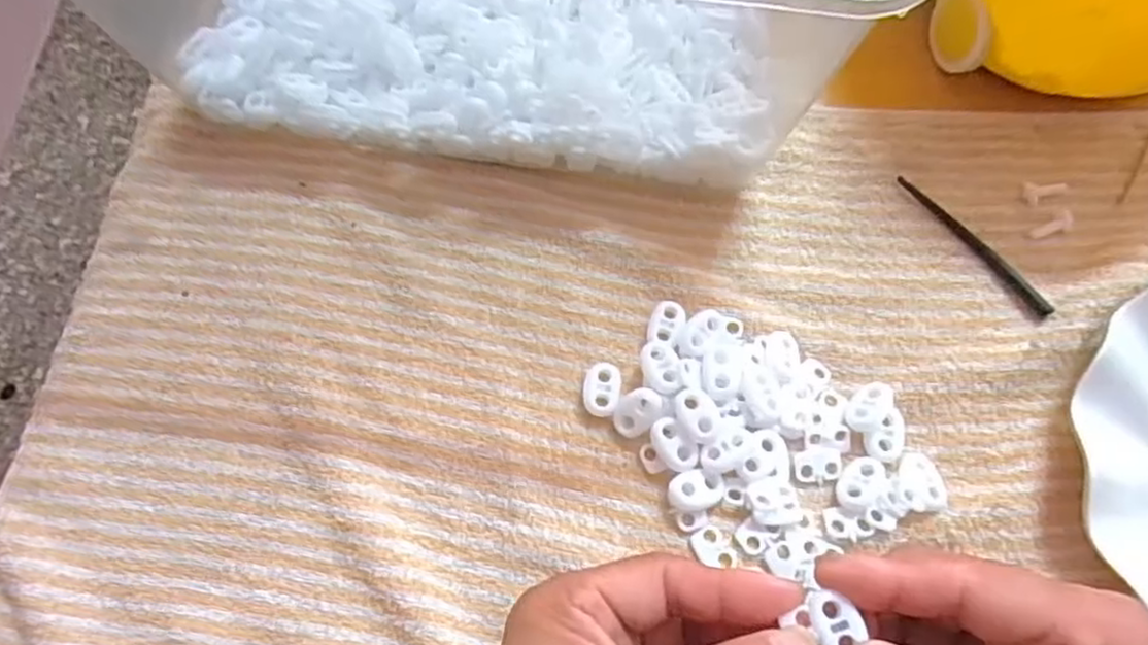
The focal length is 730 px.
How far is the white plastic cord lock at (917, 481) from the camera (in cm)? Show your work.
Endpoints: (920, 453), (920, 512)
True size ~ 2.3 cm
Size in pixels = 512 - 453 = 59 px
Depth = focal length * true size / size in pixels = 730 * 2.3 / 59 = 28.5 cm
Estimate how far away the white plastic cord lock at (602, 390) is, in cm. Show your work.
Endpoints: (602, 362), (602, 417)
True size ~ 2.3 cm
Size in pixels = 417 - 362 = 55 px
Depth = focal length * true size / size in pixels = 730 * 2.3 / 55 = 30.5 cm
